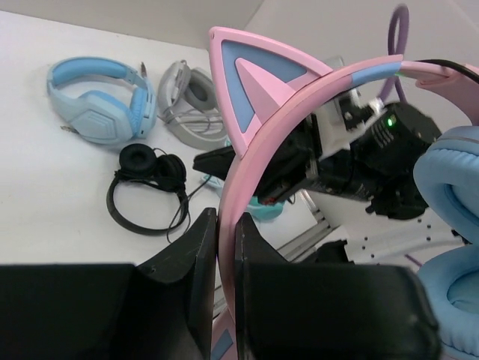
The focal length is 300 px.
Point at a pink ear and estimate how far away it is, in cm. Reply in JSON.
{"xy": [258, 71], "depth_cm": 10.8}
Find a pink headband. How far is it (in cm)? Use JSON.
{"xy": [280, 103], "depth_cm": 11.1}
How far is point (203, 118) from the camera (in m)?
0.78
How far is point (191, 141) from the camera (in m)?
0.70
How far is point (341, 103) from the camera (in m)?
0.23
